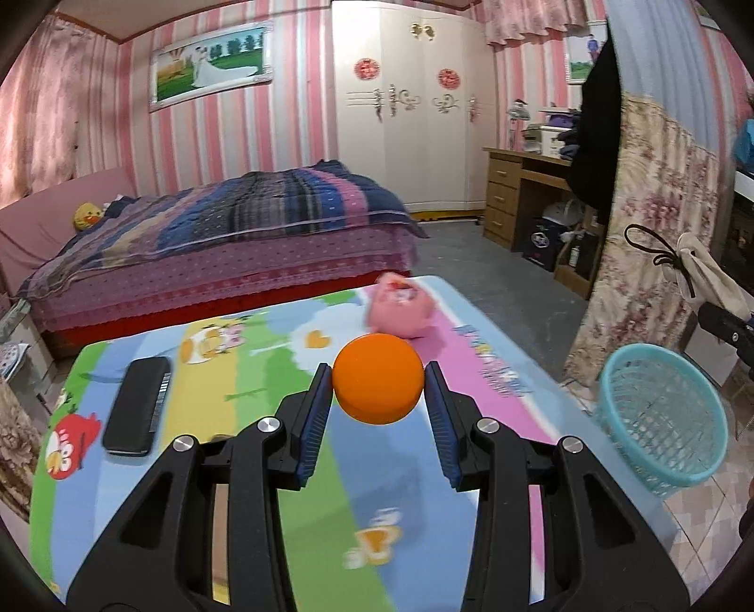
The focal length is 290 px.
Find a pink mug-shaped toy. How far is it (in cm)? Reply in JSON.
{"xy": [401, 309], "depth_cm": 34.3}
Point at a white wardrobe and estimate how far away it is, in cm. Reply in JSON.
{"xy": [414, 134], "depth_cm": 220.9}
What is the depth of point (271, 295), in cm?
107.8
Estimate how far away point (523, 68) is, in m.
1.741
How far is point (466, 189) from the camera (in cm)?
257.7
